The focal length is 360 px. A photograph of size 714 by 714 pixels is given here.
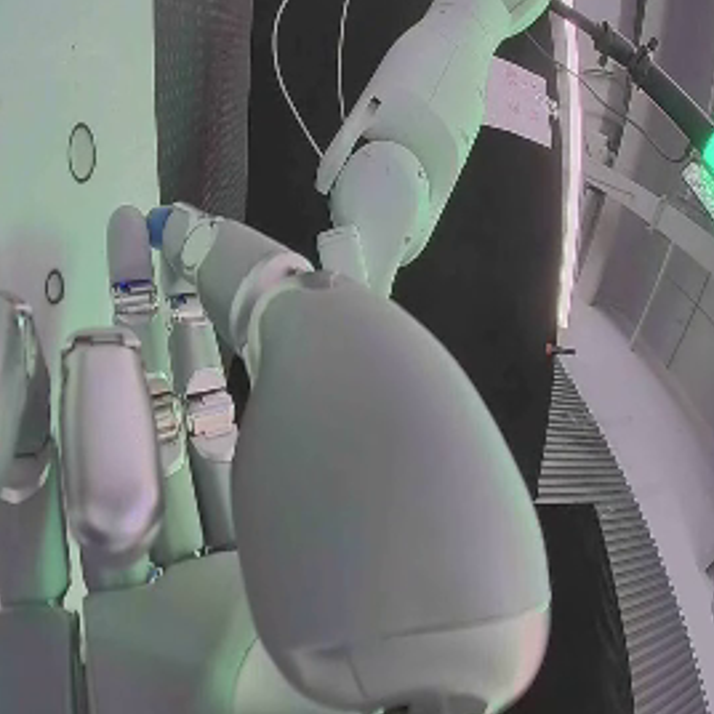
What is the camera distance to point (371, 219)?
26.3 cm

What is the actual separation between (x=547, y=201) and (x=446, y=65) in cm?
92.5

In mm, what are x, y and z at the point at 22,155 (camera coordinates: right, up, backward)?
(-113, 57, -79)

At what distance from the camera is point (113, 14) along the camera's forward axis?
4.66 inches

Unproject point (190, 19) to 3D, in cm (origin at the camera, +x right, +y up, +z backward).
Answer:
(-12.4, 22.5, -22.0)

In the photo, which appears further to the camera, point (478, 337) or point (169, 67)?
point (478, 337)

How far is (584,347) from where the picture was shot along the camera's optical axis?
87.76 inches

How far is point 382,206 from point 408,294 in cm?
73.5

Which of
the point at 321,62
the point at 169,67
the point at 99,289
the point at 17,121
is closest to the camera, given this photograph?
the point at 17,121

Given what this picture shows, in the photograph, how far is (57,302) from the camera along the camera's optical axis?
11.3 cm

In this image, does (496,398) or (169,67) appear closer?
(169,67)

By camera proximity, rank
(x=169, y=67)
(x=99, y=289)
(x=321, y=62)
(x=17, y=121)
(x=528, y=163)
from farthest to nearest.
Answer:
(x=528, y=163)
(x=321, y=62)
(x=169, y=67)
(x=99, y=289)
(x=17, y=121)

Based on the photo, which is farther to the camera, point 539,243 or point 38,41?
point 539,243

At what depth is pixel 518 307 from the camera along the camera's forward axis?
1054 mm

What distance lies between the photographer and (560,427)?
1.576 m

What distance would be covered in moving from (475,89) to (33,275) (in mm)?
354

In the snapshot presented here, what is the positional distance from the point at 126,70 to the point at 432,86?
0.242 m

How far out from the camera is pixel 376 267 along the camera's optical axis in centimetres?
26.6

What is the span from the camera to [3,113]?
0.067 metres

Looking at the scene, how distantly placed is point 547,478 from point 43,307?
1.553 metres

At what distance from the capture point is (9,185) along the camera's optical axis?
75 mm

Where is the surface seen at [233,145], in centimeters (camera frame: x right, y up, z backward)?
(-16.4, 23.8, -44.3)

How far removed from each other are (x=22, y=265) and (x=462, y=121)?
1.062 ft
